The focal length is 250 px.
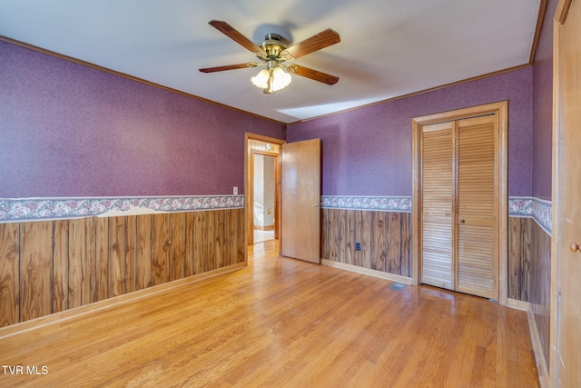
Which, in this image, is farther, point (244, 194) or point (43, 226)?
point (244, 194)

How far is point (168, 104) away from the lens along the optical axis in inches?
118

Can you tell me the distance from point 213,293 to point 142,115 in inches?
83.6

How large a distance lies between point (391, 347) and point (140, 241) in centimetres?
263

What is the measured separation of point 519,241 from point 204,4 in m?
3.36

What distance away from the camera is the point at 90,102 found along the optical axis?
244cm

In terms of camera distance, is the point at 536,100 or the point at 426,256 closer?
the point at 536,100

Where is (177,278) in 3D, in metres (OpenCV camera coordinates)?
(-1.37, 1.02, 3.05)

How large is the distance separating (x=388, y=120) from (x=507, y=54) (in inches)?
50.9

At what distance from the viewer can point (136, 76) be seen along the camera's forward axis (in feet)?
8.87

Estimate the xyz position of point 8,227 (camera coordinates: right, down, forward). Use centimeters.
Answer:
(-227, 27, 203)

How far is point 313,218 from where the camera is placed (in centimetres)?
404

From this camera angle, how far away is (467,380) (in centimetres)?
153

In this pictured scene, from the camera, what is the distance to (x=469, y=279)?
275 centimetres

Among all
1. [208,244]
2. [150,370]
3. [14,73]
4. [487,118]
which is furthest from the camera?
[208,244]

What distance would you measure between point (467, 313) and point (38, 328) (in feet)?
12.4

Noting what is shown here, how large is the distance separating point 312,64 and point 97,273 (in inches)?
115

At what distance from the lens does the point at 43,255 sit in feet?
7.16

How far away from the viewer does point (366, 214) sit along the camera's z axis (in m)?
3.54

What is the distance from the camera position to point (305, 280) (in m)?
3.23

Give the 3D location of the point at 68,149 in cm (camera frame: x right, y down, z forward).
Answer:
(-204, -41, 231)

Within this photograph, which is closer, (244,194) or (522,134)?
(522,134)

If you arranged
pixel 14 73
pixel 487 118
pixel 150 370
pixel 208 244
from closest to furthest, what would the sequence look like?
1. pixel 150 370
2. pixel 14 73
3. pixel 487 118
4. pixel 208 244
